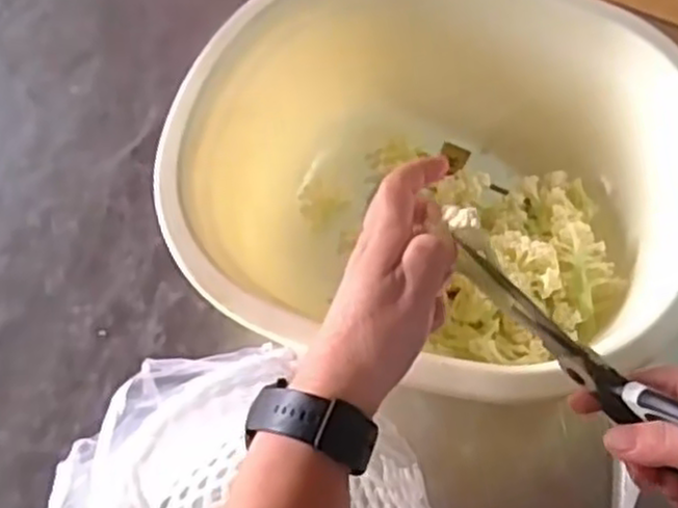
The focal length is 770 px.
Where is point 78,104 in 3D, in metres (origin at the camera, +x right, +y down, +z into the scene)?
(-0.215, -0.126, 0.699)

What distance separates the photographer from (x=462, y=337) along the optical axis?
0.537 meters

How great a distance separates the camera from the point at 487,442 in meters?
0.537

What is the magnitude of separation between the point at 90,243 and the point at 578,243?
1.230 ft

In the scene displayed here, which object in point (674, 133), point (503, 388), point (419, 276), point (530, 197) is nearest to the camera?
point (419, 276)

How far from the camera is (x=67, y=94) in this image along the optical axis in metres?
0.702

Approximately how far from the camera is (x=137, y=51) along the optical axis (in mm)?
722

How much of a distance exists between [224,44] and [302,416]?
0.969 ft

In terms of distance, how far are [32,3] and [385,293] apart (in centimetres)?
54.5

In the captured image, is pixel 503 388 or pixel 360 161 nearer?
pixel 503 388

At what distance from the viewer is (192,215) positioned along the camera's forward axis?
502mm

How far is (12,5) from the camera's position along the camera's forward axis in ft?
2.415

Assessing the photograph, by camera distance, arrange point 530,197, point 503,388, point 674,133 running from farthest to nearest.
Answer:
point 530,197, point 674,133, point 503,388

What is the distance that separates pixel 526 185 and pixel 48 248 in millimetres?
375

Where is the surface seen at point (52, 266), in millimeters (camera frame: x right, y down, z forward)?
(-213, 10, 628)

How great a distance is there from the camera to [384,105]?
625mm

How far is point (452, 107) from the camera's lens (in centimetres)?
62.3

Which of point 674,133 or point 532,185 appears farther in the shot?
point 532,185

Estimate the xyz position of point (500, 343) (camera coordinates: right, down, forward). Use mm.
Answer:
(113, 62, 518)

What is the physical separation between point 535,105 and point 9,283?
0.424 metres

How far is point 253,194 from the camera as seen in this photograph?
579mm

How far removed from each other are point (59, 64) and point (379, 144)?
289 mm
